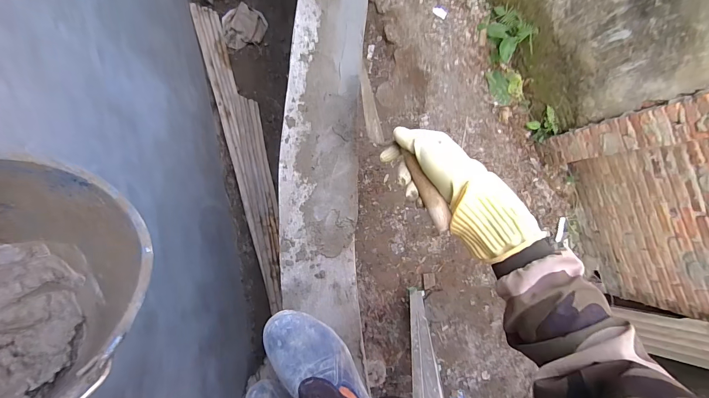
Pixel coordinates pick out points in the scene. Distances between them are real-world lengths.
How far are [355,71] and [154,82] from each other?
1.471 m

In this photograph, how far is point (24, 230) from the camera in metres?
0.376

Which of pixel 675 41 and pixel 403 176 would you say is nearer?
pixel 403 176

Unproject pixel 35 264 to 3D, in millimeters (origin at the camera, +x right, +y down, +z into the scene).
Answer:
(-360, 74, 380)

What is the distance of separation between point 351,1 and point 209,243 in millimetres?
1684

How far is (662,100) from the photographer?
1.780 m

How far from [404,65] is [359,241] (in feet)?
4.838

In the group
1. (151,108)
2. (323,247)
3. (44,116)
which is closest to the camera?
(323,247)

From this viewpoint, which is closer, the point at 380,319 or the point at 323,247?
the point at 323,247

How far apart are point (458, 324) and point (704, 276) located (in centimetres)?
149.2

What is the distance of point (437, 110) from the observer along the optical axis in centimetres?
274.1

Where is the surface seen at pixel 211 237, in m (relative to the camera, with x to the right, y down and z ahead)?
(-0.836, 0.229, 1.966)

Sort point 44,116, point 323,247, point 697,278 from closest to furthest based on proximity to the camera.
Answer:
point 323,247
point 44,116
point 697,278

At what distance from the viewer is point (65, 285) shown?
390 mm

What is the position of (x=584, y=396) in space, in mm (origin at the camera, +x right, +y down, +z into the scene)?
(206, 177, 302)

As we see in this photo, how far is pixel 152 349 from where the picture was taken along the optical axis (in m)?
1.109

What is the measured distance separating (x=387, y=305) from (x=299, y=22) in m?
2.340

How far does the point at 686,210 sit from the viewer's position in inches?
76.05

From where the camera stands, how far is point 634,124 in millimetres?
1909

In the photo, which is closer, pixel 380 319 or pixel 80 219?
pixel 80 219

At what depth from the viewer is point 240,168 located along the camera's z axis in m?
2.444

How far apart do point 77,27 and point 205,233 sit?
3.598 feet

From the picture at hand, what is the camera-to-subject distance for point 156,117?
1543mm
